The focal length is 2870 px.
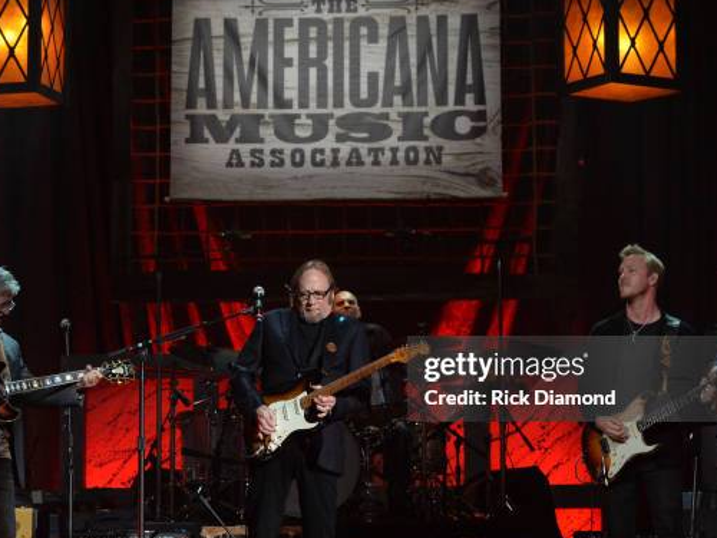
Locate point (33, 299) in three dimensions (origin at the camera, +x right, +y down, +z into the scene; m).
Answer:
(-2.34, 0.22, 20.70)

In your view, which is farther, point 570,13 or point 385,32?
point 385,32

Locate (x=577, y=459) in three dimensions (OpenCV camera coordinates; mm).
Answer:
(1599, 1395, 21018)

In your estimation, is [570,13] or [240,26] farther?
[240,26]

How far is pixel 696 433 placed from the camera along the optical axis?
1579 cm

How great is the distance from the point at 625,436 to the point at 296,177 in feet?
19.0

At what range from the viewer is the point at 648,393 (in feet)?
50.2

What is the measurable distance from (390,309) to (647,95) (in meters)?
5.06

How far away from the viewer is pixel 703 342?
1607 cm

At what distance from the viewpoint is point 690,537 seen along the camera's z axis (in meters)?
16.8

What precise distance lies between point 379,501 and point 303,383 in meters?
5.11

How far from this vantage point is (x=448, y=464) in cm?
2033

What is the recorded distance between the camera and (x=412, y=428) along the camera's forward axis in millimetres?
19492

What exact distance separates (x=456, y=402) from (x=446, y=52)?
256 cm

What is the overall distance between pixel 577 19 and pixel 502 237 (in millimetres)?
4817

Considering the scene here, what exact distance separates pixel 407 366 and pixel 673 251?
2.02m

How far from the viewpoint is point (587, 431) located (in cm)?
1568

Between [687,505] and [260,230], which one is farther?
[260,230]

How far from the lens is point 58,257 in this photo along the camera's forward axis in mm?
21112

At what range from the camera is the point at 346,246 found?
2163 cm

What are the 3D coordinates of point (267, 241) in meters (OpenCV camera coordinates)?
(-0.69, -0.21, 21.75)
